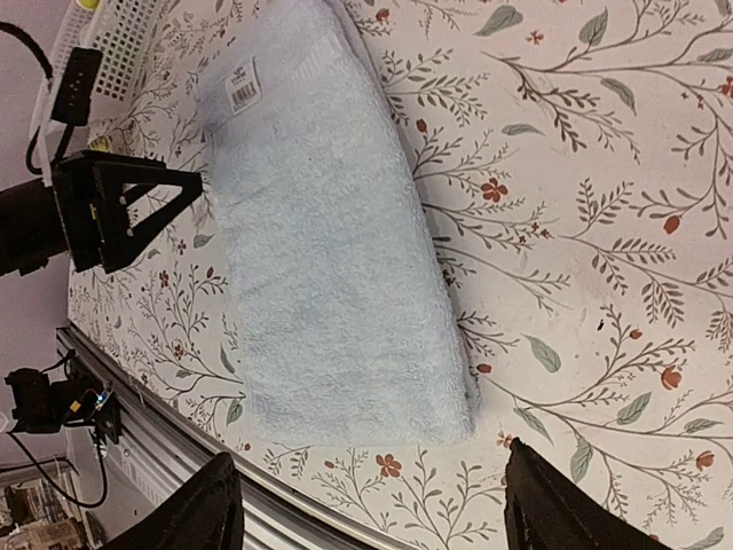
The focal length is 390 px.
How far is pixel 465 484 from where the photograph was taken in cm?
21.1

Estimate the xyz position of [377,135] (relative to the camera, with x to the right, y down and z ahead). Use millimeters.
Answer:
(5, -80, 220)

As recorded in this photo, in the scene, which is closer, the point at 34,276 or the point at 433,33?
the point at 433,33

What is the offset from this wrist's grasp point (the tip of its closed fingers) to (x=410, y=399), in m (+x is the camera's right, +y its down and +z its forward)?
(0.022, 0.019, 0.119)

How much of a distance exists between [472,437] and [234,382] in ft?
0.662

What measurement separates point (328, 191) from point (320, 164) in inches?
0.83

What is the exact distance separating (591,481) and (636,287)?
0.111 m

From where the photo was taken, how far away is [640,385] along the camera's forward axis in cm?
16.5

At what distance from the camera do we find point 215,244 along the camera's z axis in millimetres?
324

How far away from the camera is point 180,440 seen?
35.8 cm

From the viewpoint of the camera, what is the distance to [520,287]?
20.1cm

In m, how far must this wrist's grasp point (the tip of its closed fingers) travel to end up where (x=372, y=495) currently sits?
0.181

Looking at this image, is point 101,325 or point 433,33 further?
point 101,325

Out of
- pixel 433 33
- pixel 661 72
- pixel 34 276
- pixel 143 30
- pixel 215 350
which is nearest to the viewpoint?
pixel 661 72

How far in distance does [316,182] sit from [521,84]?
0.144m

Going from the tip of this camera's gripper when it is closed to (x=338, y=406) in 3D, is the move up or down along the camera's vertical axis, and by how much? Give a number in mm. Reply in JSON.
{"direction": "down", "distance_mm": 34}

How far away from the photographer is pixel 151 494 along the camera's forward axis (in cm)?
39.7

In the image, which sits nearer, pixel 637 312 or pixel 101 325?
pixel 637 312

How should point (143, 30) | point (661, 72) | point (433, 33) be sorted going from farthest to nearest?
point (143, 30)
point (433, 33)
point (661, 72)

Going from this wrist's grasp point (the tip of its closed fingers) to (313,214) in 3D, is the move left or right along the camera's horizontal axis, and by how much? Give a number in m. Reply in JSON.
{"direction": "left", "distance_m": 0.038}

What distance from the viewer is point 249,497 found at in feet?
1.018

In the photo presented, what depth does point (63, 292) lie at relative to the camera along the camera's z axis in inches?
23.20

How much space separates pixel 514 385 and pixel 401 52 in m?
0.224

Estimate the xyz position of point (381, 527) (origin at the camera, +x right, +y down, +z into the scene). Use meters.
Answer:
(0.009, 0.182, 0.238)

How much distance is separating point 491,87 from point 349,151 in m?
0.096

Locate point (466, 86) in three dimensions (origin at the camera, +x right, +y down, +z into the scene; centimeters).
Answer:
(6.0, -11.4, 21.6)

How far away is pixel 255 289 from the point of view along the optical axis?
0.910 ft
